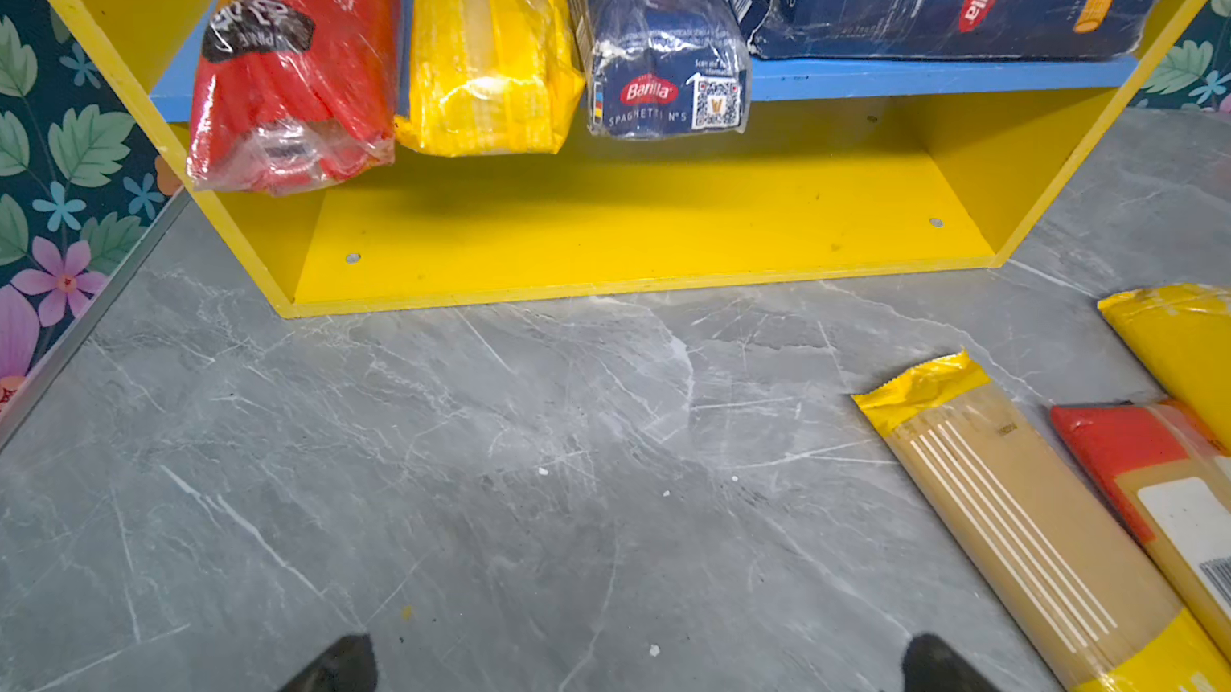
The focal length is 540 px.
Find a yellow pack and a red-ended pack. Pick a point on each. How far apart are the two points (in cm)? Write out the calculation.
Yellow pack: pixel (493, 54), depth ≈ 20.2 cm
Red-ended pack: pixel (300, 60), depth ≈ 18.2 cm
Difference in the image plane ≈ 6.1 cm
Depth difference = 20.2 − 18.2 = 2.0 cm
Total distance = √(difference in the image plane² + depth difference²) = √(6.1² + 2.0²) = 6.4 cm
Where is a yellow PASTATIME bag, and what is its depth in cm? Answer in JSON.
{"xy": [1152, 683], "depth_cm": 23.0}
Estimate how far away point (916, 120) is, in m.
0.472
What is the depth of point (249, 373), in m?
0.331
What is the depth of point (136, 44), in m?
0.233
